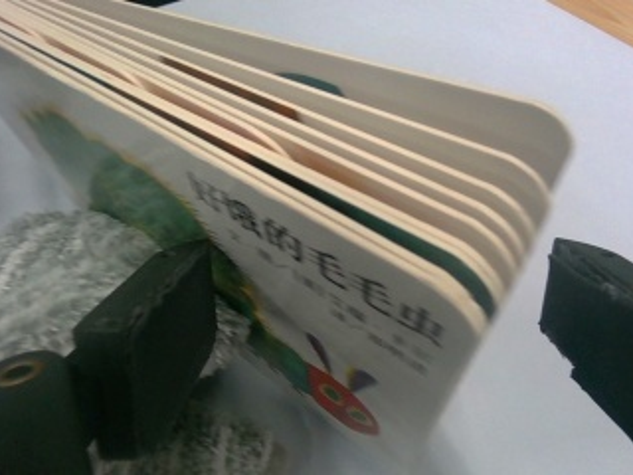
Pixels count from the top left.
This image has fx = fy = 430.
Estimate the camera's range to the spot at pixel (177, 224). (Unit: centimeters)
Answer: 9.8
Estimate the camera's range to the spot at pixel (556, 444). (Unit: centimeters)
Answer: 14.8
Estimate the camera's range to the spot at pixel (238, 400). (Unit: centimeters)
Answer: 17.1
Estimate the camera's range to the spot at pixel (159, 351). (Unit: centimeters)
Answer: 7.1
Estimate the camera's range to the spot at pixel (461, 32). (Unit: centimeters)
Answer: 30.6
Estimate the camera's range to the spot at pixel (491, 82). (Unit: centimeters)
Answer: 26.9
